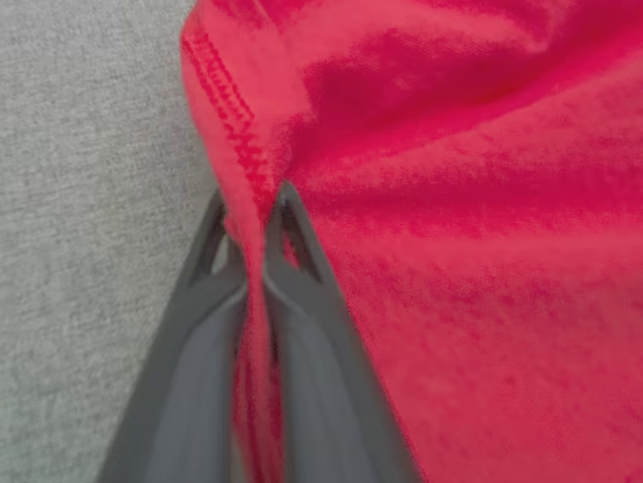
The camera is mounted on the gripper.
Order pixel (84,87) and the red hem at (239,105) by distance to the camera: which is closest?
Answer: red hem at (239,105)
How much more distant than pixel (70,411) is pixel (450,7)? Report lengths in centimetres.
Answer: 2.8
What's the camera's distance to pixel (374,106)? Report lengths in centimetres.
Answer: 12.4
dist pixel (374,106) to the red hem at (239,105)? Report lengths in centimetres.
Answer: 3.6
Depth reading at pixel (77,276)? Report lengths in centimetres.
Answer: 11.8
